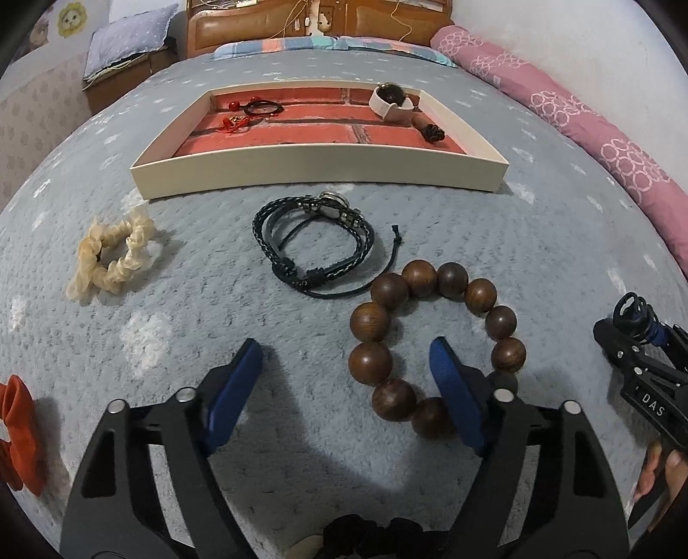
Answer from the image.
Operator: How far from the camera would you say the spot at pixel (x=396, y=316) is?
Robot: Approx. 135 mm.
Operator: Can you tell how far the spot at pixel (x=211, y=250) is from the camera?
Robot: Approx. 151 mm.
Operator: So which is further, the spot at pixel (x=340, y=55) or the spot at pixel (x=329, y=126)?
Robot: The spot at pixel (x=340, y=55).
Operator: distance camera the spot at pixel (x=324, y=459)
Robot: Approx. 90 mm.
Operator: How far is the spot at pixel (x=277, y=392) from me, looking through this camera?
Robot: Approx. 106 mm.
